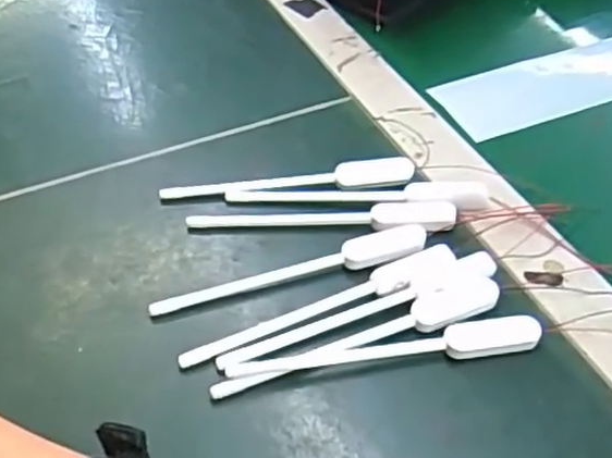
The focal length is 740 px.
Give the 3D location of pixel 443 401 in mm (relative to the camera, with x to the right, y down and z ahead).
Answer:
(60, 75, 335)

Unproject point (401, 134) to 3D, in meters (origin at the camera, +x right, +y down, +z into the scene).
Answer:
(0.059, -0.060, 0.463)

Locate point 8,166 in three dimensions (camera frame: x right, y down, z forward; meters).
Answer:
(-0.179, -0.037, 0.435)

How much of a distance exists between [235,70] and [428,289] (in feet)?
0.748

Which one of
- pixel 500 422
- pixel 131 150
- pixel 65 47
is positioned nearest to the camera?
pixel 500 422

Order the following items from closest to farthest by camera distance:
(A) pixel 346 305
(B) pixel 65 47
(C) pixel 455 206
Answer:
1. (A) pixel 346 305
2. (C) pixel 455 206
3. (B) pixel 65 47

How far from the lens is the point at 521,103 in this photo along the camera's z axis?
560 millimetres

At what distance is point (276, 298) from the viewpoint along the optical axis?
1.231 feet

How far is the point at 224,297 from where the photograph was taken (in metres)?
0.374

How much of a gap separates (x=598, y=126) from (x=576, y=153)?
0.095 feet

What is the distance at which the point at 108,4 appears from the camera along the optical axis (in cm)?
57.2

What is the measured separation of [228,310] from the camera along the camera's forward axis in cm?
37.1

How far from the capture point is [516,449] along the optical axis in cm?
32.1

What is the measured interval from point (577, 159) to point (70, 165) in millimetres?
303

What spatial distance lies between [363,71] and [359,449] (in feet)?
0.919

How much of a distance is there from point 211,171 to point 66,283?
0.344ft

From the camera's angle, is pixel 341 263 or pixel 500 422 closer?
pixel 500 422

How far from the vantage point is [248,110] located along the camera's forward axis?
0.479 meters

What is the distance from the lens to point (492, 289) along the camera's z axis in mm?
370

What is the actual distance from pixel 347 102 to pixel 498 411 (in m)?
0.230

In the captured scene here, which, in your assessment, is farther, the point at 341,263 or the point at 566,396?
the point at 341,263

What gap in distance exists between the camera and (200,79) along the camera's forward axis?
50.2cm

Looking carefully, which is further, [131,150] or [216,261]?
[131,150]
